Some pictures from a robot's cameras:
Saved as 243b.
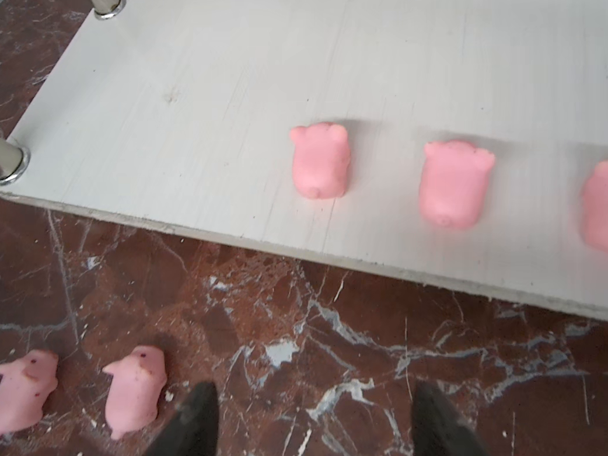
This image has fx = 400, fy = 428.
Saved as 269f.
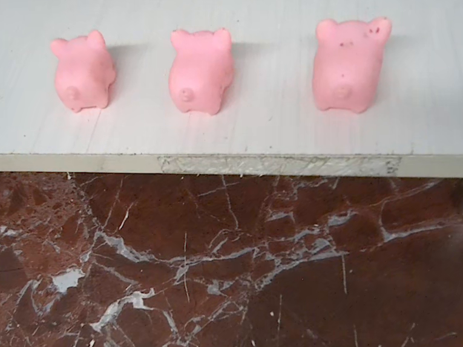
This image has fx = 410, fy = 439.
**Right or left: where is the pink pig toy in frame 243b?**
Left

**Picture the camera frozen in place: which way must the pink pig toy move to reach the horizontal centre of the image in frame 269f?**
Left

